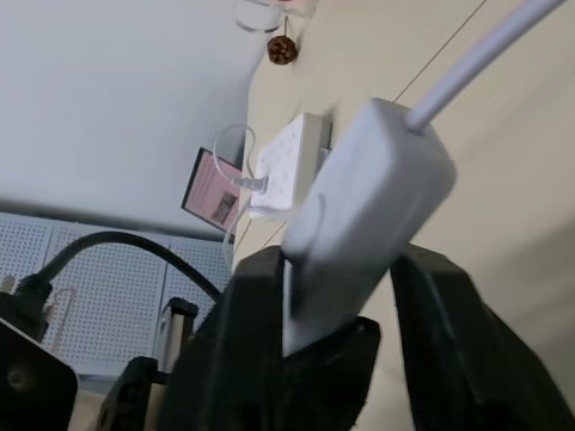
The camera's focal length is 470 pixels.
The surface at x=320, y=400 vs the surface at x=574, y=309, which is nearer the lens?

surface at x=320, y=400

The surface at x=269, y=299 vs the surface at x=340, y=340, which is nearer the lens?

surface at x=269, y=299

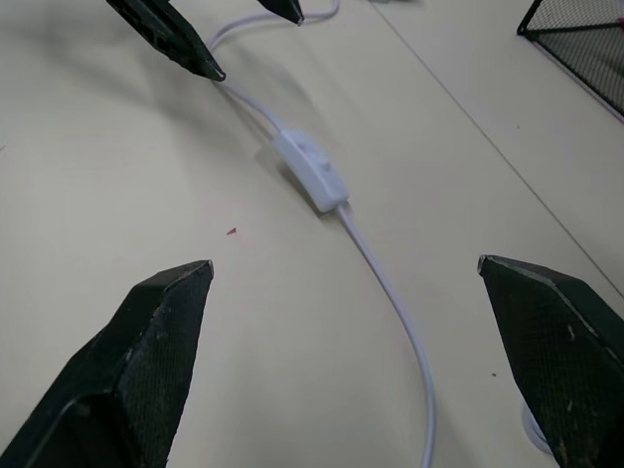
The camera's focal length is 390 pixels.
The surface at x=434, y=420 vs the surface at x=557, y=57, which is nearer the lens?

surface at x=434, y=420

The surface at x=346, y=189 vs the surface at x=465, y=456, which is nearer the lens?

surface at x=465, y=456

